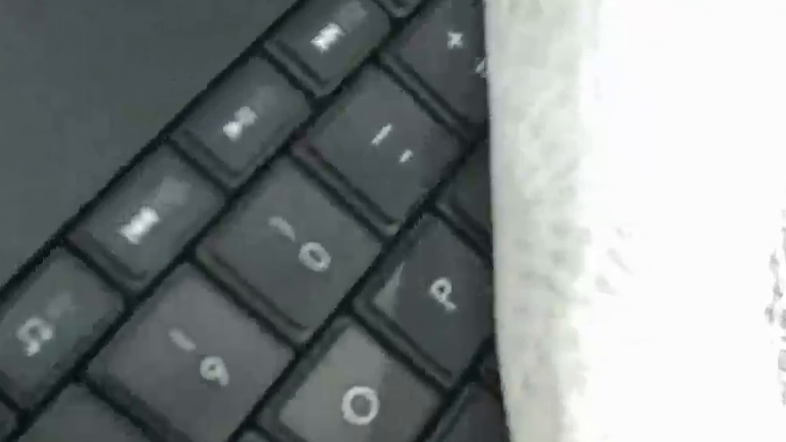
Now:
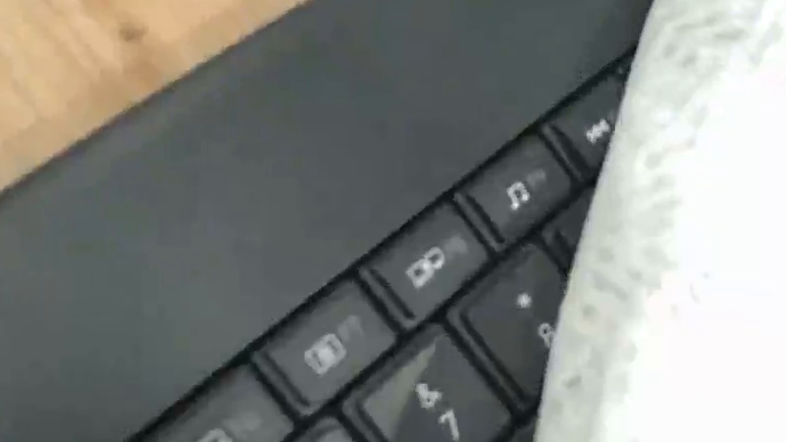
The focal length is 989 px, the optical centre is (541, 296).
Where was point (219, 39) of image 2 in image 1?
out of view
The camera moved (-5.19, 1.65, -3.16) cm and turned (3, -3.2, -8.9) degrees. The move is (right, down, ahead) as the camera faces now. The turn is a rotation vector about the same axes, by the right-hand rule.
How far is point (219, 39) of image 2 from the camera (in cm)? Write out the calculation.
Match in image 1: out of view, so can't triangulate
Estimated depth ~ 13.9 cm
